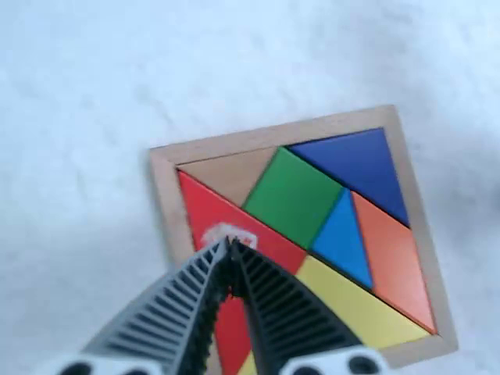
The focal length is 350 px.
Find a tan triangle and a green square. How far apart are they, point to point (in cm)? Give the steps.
Tan triangle: at (231, 175), depth ≈ 15.9 cm
Green square: at (292, 198), depth ≈ 16.0 cm
Offset in the image plane ≈ 3.0 cm
Depth offset = 16.0 − 15.9 = 0.1 cm
Distance = √(offset in the image plane² + depth offset²) = √(3.0² + 0.1²) = 3.0 cm
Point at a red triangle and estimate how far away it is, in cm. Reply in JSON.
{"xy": [208, 210], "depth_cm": 15.7}
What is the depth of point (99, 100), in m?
0.166
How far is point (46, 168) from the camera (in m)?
0.160
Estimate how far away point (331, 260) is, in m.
0.160
